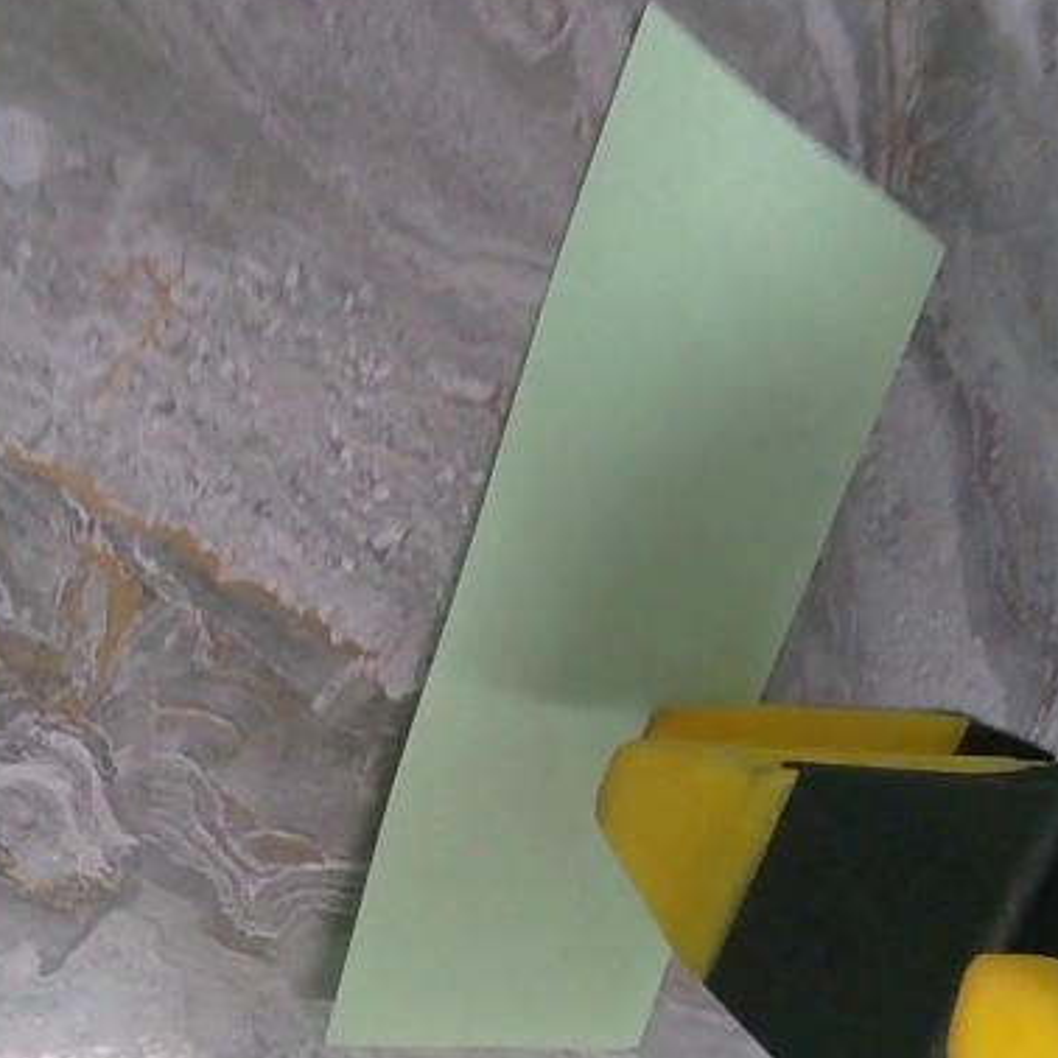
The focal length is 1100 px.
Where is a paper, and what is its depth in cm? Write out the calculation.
Pixel: (737, 295)
Endpoints: (476, 1045), (794, 127)
Size in the image = √((794 - 476)² + (1045 - 127)²) = 972 px
Physical size ≈ 20.3 cm
Distance from the camera = focal length × physical size / size in the image = 1100 × 20.3 / 972 = 23.0 cm
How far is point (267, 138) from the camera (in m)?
0.161
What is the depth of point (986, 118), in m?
0.275
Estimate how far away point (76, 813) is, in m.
0.163
